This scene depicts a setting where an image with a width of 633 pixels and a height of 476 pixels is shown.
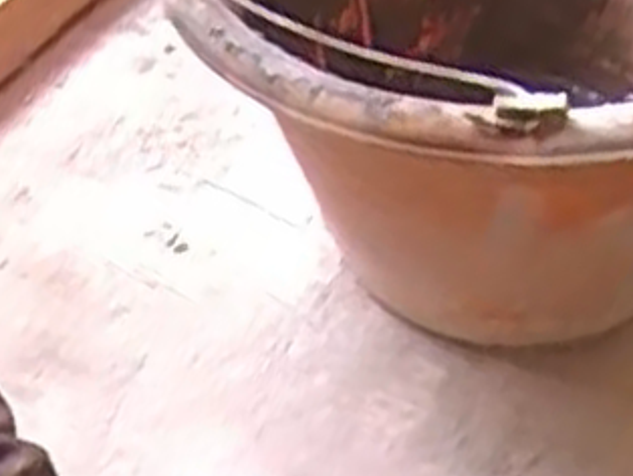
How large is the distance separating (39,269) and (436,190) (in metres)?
0.208

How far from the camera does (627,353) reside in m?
0.598

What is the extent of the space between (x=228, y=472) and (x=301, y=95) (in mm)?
175

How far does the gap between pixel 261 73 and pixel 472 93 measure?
69mm

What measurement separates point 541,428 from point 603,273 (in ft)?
0.234

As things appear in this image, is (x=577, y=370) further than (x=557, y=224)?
Yes

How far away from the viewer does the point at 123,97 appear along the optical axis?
705 mm

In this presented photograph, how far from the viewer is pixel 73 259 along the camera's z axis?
0.631 m

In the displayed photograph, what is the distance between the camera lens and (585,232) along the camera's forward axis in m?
0.513

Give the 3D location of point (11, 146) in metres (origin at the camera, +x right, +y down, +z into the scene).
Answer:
(-0.140, -0.043, 0.679)

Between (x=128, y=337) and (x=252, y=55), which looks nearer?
(x=252, y=55)

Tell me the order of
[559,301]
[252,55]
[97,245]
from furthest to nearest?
1. [97,245]
2. [559,301]
3. [252,55]

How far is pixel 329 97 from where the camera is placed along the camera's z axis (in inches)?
17.64

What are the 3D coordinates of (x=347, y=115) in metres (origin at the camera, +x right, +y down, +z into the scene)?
(0.010, -0.038, 0.448)

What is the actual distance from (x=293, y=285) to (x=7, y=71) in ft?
0.618

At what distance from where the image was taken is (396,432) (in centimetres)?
57.8

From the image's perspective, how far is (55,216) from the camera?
64.6 cm

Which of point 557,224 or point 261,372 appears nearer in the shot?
point 557,224

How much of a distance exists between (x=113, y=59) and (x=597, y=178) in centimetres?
32.4

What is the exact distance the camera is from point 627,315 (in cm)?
59.4

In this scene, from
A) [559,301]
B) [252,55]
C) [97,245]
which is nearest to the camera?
[252,55]

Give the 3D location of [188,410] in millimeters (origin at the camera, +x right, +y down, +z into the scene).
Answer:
(-50, 68, 580)

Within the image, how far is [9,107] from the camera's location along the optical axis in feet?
2.277
